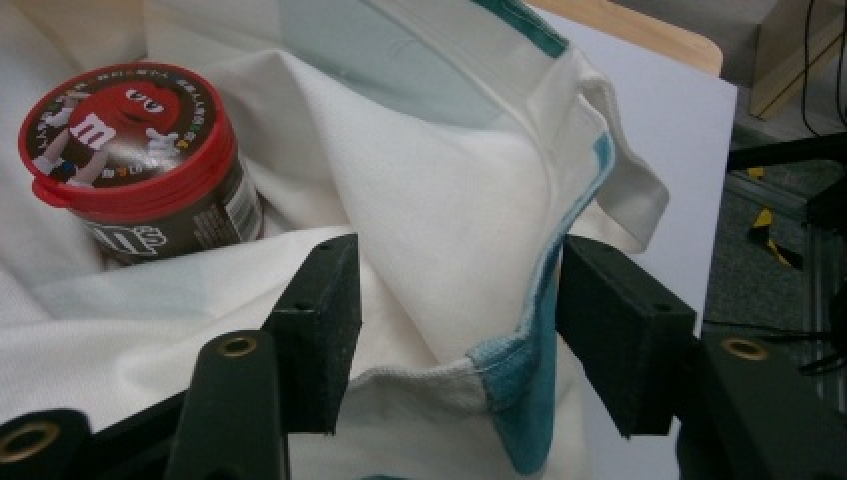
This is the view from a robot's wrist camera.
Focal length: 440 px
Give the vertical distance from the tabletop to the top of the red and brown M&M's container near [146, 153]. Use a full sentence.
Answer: The top of the red and brown M&M's container near [146, 153] is 71 millimetres above the tabletop.
